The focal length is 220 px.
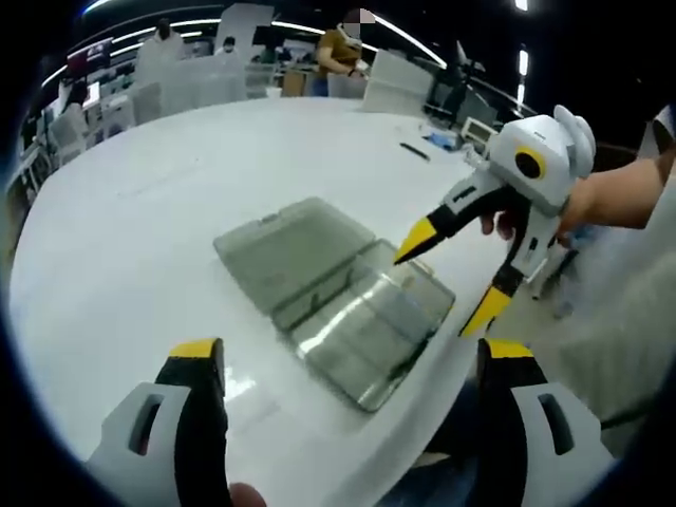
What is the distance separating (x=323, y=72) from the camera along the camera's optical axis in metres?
1.232

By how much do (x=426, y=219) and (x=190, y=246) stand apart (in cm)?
28.3

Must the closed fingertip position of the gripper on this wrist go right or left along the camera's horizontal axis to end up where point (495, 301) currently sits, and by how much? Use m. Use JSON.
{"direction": "right", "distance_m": 0.117}

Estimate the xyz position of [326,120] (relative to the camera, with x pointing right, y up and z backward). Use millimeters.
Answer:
(-76, 465, -741)

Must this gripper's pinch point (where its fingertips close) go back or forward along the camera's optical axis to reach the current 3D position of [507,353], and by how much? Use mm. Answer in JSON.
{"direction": "back", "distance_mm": 46}

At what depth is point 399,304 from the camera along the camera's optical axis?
0.265 metres

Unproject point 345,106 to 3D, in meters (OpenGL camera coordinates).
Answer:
(-0.008, 0.764, -1.056)

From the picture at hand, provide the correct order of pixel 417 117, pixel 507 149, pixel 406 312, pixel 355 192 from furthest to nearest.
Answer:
1. pixel 417 117
2. pixel 355 192
3. pixel 406 312
4. pixel 507 149

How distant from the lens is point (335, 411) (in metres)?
0.164

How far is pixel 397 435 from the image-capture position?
6.04 inches

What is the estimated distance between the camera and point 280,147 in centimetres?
49.3

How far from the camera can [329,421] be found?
0.508 feet

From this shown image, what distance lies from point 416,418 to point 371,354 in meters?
0.088

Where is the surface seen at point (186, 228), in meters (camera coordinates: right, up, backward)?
(-0.230, 0.025, -0.261)

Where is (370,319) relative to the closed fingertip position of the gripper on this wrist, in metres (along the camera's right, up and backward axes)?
(0.028, -0.032, -0.118)

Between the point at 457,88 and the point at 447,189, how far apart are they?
1924mm

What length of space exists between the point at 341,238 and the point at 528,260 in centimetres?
22.1

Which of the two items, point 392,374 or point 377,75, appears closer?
point 392,374

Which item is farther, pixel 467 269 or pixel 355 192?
pixel 355 192

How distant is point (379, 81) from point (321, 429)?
132.0cm

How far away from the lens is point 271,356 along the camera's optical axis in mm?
187

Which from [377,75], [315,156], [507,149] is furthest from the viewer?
[377,75]

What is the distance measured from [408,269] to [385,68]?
45.80 inches

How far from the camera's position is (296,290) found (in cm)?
21.7

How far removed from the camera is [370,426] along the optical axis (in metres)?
0.158

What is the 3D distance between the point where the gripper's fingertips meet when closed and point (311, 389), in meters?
0.100

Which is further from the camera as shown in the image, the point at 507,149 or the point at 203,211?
the point at 203,211
